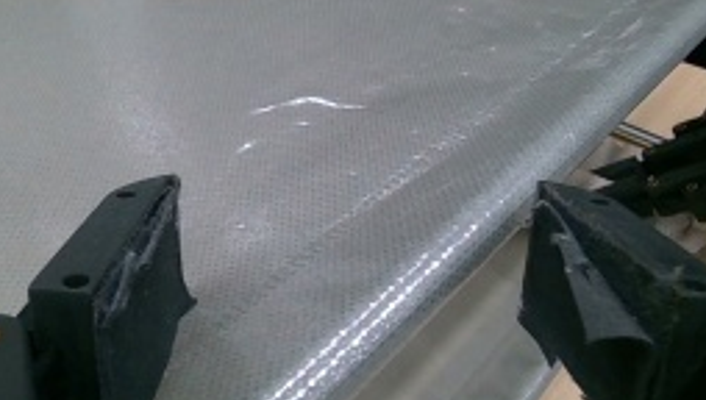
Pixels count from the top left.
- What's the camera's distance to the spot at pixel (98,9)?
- 0.254 metres
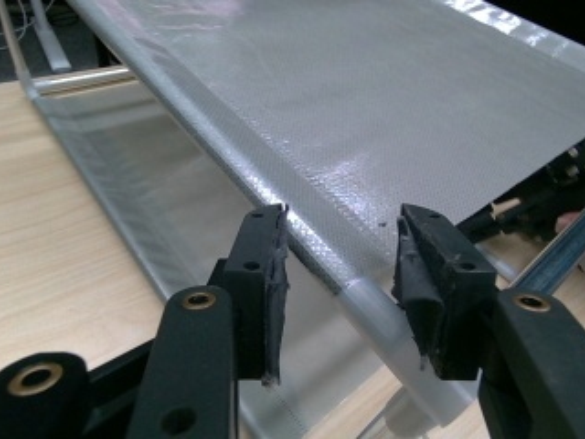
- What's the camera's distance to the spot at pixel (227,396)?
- 0.050 metres
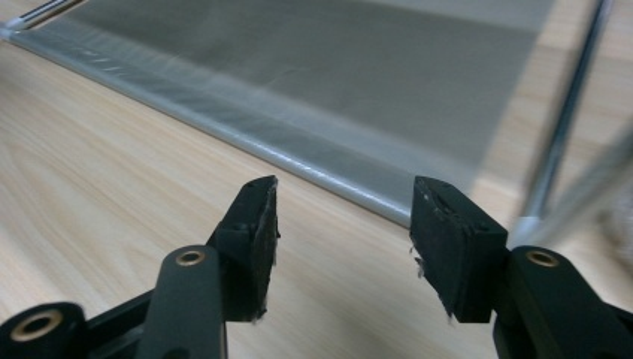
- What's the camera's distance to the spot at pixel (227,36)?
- 0.281 metres
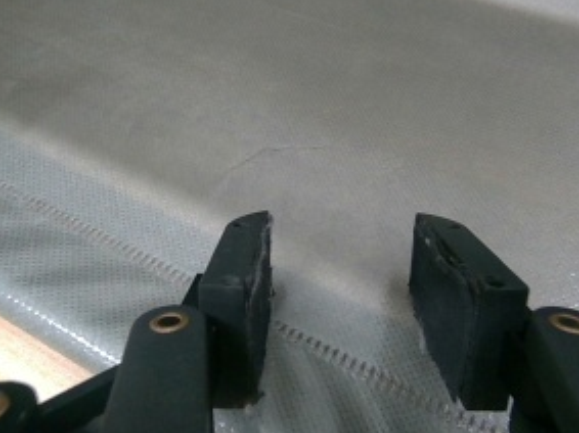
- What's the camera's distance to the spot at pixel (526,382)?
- 0.062 metres
